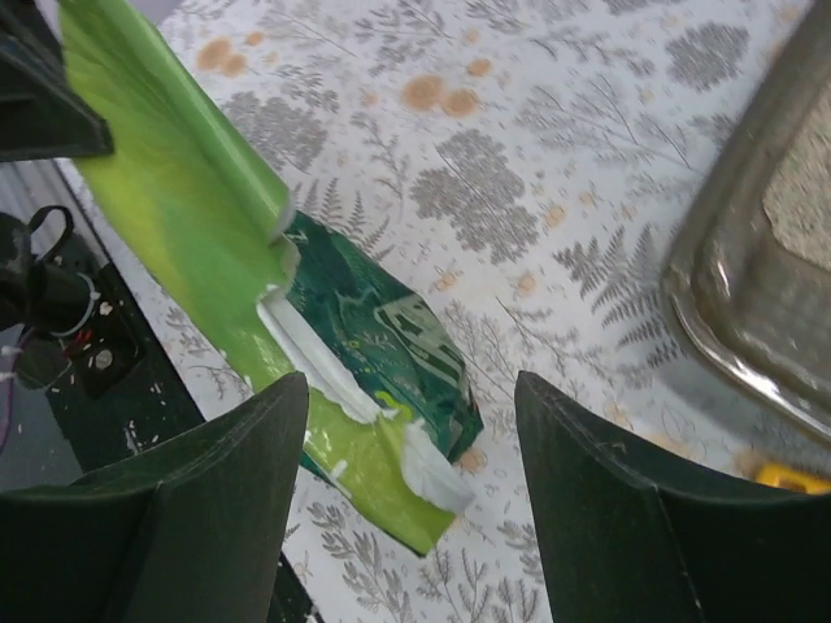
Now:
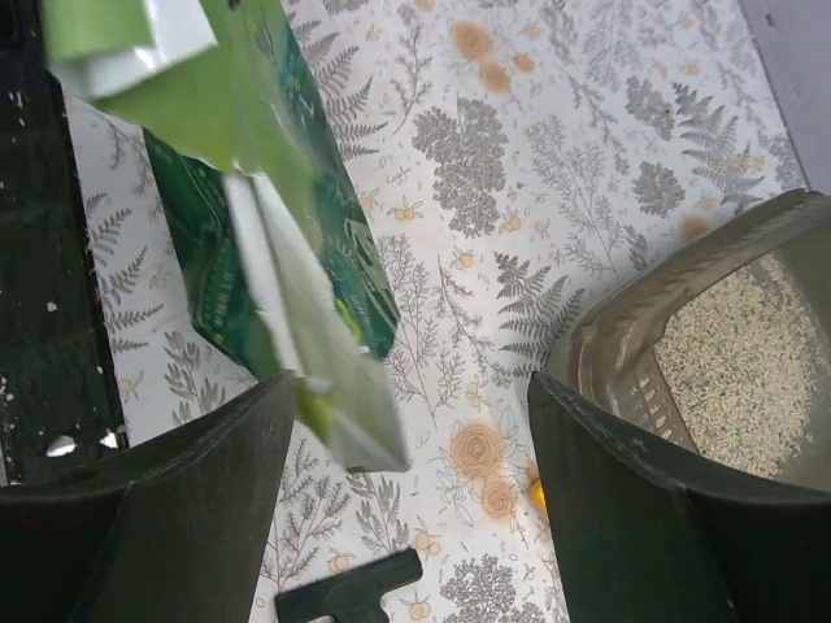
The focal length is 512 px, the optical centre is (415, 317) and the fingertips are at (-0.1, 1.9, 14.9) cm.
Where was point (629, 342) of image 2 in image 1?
[724, 260]
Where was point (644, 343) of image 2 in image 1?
[749, 248]
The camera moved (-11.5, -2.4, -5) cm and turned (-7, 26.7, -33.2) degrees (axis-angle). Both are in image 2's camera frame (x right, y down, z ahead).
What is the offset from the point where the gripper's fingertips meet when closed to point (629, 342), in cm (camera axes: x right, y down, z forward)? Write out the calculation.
Same point in image 1: (724, 260)
Lens distortion: small
Without the rotation = (724, 260) rotated by (7, -26.7, 33.2) degrees = (466, 303)
Parallax in x = 466 - 629 = -163 px
Pixels from centre = 466 - 415 = 51 px
Depth = (focal length * move right - pixels from centre * move ahead) / parallax = (512 * (-11.5) - 51 * (-5)) / (-163) = (-5888 - (-255)) / (-163) = -5633 / (-163) = 34.6 cm
Right of the camera = (x - centre x) * depth / focal length = (629 - 415) * 34.6 / 512 = 14.5 cm
Down from the camera = (y - centre y) * depth / focal length = (342 - 317) * 34.6 / 512 = 1.7 cm
Offset = (right, down, depth) - fingertips = (14.5, 1.7, 34.6) - (-0.1, 1.9, 14.9) = (14.6, -0.2, 19.7) cm
Between the fingers? no
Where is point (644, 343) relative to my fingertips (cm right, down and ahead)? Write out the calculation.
Same point in image 1: (749, 248)
Lens distortion: small
Without the rotation = (749, 248) rotated by (7, -26.7, 33.2) degrees = (486, 306)
Parallax in x = 486 - 644 = -158 px
Pixels from centre = 486 - 415 = 71 px
Depth = (focal length * move right - pixels from centre * move ahead) / parallax = (512 * (-11.5) - 71 * (-5)) / (-158) = (-5888 - (-355)) / (-158) = -5533 / (-158) = 35.0 cm
Right of the camera = (x - centre x) * depth / focal length = (644 - 415) * 35.0 / 512 = 15.7 cm
Down from the camera = (y - centre y) * depth / focal length = (343 - 317) * 35.0 / 512 = 1.8 cm
Offset = (right, down, depth) - fingertips = (15.7, 1.8, 35.0) - (-0.1, 1.9, 14.9) = (15.8, -0.1, 20.1) cm
Between the fingers? no
